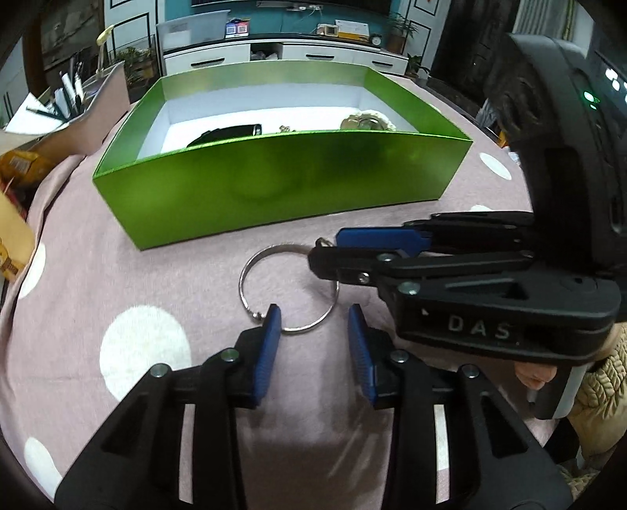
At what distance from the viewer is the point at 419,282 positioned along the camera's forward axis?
0.251 ft

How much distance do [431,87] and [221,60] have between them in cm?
233.7

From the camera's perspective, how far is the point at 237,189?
0.442ft

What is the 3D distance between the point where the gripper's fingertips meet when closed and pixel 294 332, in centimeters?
1.6

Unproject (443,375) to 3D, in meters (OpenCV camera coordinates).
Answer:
(0.048, 0.047, 0.071)

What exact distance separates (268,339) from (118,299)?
0.119 metres

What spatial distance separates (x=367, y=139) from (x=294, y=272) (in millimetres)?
95

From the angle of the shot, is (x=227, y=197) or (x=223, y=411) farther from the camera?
(x=227, y=197)

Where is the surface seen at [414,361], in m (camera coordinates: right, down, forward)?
(0.035, 0.040, 0.073)

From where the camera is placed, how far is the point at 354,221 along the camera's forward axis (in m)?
0.184

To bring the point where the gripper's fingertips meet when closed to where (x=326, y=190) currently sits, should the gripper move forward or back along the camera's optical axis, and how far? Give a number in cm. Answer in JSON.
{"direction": "forward", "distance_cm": 2.9}

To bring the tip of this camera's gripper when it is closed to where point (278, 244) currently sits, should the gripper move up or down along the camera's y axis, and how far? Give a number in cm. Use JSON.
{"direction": "up", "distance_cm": 3.8}

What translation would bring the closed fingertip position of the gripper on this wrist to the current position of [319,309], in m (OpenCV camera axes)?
(0.004, 0.001, 0.011)

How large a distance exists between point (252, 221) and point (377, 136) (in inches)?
3.94

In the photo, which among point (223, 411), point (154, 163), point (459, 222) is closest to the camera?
point (223, 411)

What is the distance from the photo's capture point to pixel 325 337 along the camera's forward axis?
13.2 centimetres

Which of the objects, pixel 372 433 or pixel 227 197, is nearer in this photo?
pixel 372 433

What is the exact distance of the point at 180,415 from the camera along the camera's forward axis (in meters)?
0.063

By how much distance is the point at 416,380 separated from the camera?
6.4 centimetres

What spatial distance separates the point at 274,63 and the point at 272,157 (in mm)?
204

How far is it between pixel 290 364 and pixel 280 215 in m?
0.099

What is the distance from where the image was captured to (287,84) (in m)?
0.256

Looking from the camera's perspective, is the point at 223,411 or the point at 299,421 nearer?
the point at 223,411

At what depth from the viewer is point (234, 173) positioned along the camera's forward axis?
0.409 ft

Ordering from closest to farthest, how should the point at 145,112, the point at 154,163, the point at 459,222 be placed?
the point at 154,163
the point at 459,222
the point at 145,112

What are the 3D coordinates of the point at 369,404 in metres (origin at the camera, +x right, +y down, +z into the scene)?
(0.031, 0.086, 0.111)

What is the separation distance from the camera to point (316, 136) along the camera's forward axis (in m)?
0.120
